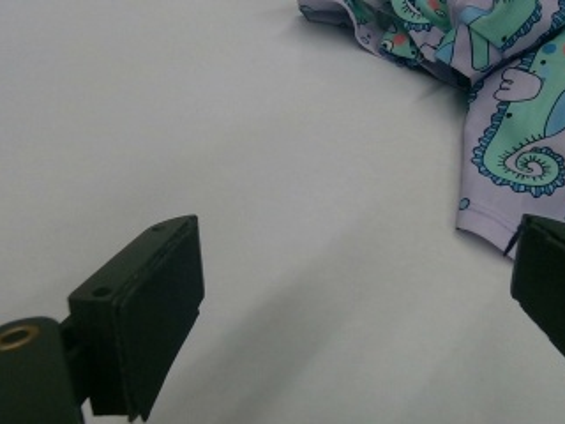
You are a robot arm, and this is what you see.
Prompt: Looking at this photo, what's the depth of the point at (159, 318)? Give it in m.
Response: 0.075 metres

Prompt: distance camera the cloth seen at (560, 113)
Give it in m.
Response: 0.182 metres

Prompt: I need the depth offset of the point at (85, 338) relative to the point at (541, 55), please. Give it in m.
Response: -0.131 metres

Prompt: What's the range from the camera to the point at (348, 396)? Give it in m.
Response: 0.129 metres

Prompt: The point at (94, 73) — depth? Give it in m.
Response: 0.214 metres

